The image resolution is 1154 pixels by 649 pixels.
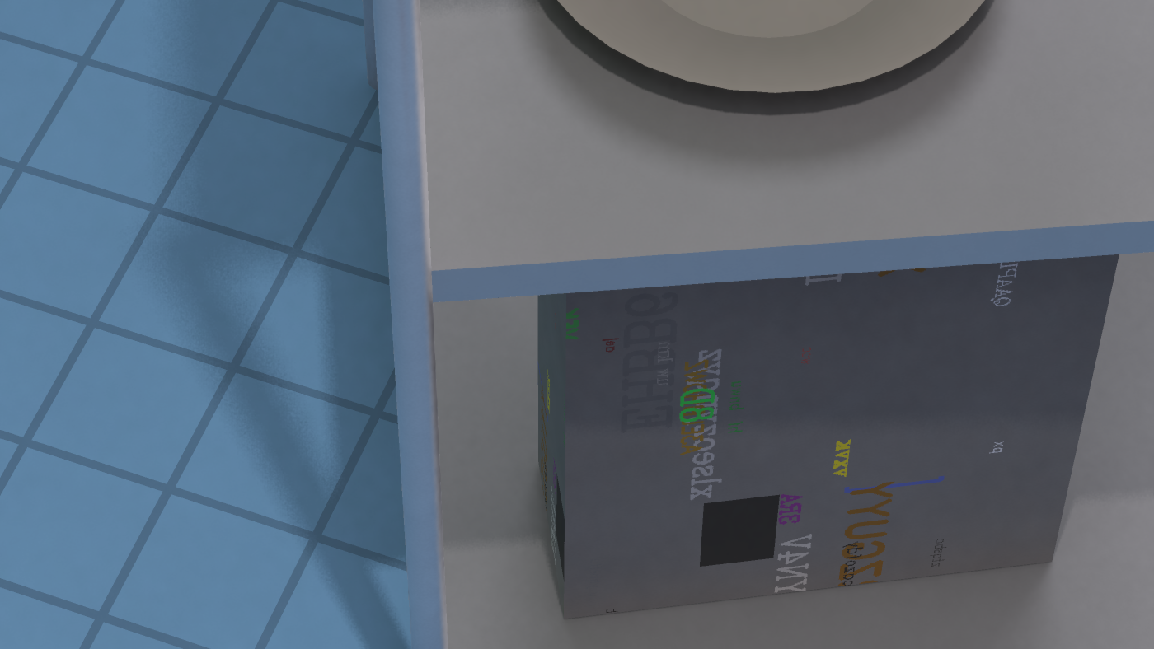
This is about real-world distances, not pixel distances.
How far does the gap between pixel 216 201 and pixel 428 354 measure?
1.108 feet

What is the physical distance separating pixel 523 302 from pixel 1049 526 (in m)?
0.211

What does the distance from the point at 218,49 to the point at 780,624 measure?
13.27 inches

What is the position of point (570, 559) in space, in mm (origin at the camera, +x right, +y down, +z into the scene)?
(-2, 78, 1167)

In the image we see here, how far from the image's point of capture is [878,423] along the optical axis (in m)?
1.127

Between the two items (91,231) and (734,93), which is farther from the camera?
(91,231)

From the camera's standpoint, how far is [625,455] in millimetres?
1121

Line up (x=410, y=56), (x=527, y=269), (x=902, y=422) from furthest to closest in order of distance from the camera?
(x=902, y=422) → (x=527, y=269) → (x=410, y=56)

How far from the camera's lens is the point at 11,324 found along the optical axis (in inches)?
50.64

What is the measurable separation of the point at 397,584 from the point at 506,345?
0.099m

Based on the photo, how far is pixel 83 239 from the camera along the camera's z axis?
1309 mm

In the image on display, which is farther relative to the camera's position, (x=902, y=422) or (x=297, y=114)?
(x=297, y=114)

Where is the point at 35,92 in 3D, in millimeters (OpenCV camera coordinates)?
(-207, -89, 1350)

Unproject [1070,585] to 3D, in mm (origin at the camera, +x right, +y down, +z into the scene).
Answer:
(168, 89, 1207)

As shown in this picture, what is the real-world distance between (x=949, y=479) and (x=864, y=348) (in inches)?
3.45

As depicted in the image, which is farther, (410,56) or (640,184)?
(640,184)

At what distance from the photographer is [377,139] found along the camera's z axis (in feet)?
4.390

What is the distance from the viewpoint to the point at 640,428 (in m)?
1.110

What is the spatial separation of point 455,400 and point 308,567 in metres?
0.080

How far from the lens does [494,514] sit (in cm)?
122.2

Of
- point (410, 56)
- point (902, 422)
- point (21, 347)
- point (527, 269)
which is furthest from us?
point (21, 347)

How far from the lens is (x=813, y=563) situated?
1191 millimetres

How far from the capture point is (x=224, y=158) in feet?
4.371
